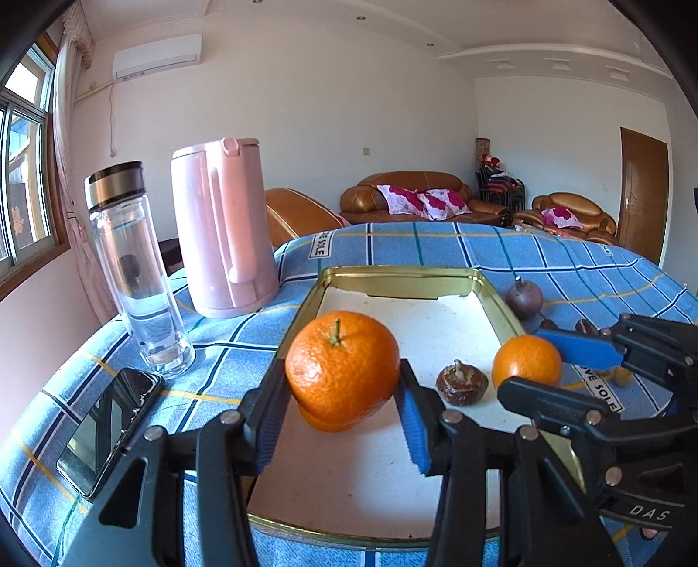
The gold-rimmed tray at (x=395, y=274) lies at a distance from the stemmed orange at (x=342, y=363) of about 248 mm.
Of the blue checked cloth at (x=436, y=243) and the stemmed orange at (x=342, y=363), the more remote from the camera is the blue checked cloth.
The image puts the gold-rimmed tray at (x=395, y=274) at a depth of 325 mm.
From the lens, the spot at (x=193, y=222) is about 277 mm away.
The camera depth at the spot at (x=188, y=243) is 294 mm.
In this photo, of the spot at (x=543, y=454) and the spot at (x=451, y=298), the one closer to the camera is the spot at (x=543, y=454).
